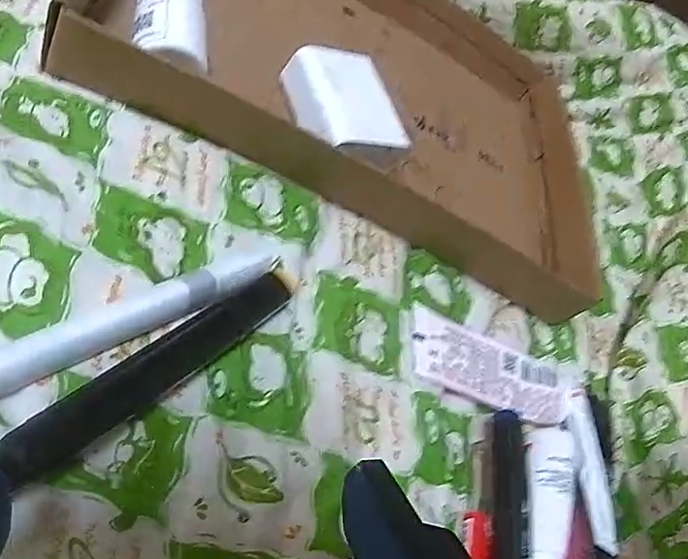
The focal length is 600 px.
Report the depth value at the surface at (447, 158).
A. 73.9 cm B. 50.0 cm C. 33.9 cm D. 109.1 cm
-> C.
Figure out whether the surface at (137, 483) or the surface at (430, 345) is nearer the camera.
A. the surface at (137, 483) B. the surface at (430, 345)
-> A.
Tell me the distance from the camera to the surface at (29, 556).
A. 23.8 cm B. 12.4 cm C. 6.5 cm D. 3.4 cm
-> B.
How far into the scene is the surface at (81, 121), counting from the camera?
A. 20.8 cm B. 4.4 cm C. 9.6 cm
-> A.
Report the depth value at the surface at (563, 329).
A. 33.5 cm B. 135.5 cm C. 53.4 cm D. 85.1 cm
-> A.
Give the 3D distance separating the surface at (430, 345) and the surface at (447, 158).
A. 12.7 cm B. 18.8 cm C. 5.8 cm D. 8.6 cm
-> A.
